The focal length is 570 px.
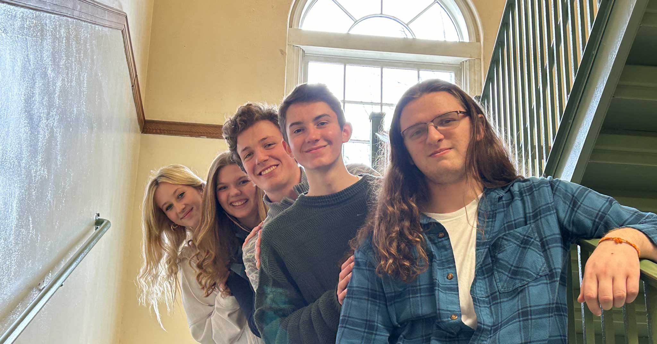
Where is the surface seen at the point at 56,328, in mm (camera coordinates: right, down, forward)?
(-1089, 628, 2277)

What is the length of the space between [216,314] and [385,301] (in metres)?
1.06

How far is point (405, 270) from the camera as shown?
54.6 inches

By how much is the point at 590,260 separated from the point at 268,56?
3.98m

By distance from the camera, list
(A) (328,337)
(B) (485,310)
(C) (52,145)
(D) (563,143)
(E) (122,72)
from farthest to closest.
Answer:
(E) (122,72) > (D) (563,143) > (C) (52,145) > (A) (328,337) > (B) (485,310)

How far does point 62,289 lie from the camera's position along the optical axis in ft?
7.61

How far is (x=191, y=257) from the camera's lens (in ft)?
7.74

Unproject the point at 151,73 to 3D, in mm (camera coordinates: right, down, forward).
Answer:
(-1453, -814, 4672)

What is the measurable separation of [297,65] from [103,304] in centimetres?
256

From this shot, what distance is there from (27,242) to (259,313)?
0.74 m

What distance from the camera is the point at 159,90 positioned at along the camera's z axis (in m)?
4.66

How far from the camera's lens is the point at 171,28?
15.7ft

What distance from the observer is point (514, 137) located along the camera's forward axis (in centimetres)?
283

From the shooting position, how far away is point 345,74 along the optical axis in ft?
17.0

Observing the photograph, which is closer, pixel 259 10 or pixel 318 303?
pixel 318 303

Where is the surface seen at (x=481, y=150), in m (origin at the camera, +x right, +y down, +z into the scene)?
(0.41, -0.06, 1.52)

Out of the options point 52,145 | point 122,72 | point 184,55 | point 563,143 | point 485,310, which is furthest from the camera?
point 184,55

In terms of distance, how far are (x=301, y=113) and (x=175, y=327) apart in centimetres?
308

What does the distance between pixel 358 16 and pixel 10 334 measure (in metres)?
4.32

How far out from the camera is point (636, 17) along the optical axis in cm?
202

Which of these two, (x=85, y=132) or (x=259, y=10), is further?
(x=259, y=10)

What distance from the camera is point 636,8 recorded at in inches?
79.1

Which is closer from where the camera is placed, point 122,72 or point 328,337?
point 328,337
